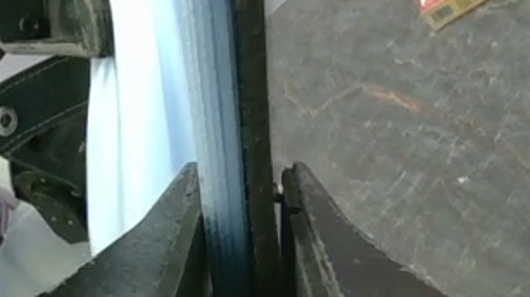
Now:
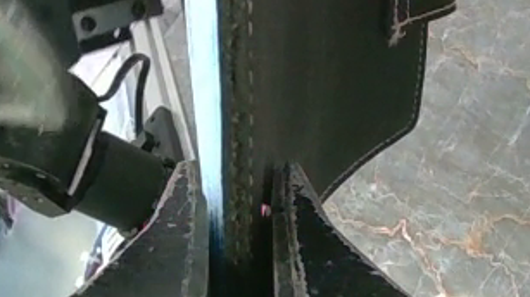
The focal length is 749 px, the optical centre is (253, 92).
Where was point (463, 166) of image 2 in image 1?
[507, 263]
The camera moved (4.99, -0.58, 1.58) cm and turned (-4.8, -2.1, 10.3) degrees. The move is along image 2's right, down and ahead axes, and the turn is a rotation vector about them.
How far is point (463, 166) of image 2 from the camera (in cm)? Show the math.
Match in image 1: (507, 263)
Lens distortion: small
Corrected for the turn = (507, 263) rotated by (4.8, 2.1, -10.3) degrees = (555, 150)
Shift in x = 555 − 463 = 92 px
Pixels from centre = 555 − 253 = 302 px
Depth = (focal length × move right − pixels from centre × move ahead) / shift = (749 × 4.99 − 302 × 1.58) / 92 = (3737.51 − 477.16) / 92 = 3260.35 / 92 = 35.4 cm
